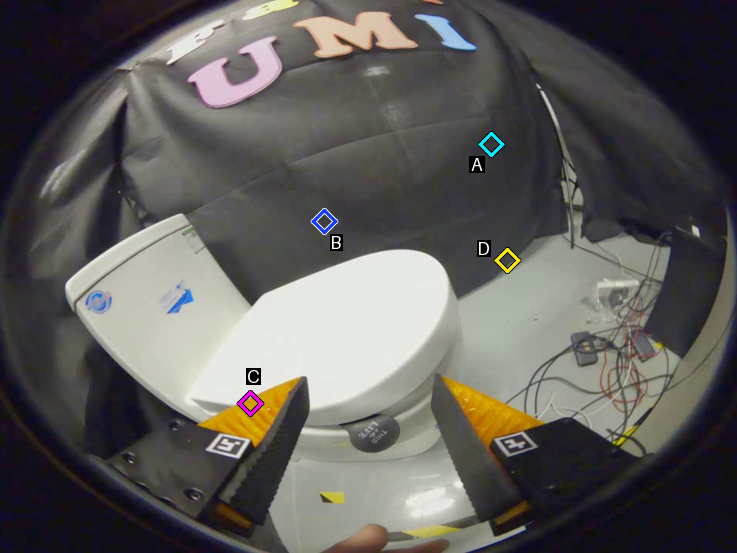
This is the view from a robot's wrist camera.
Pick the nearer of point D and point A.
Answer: point A
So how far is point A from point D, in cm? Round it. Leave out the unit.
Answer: 50
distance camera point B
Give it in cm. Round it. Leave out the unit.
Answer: 69
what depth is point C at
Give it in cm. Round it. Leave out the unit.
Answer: 10
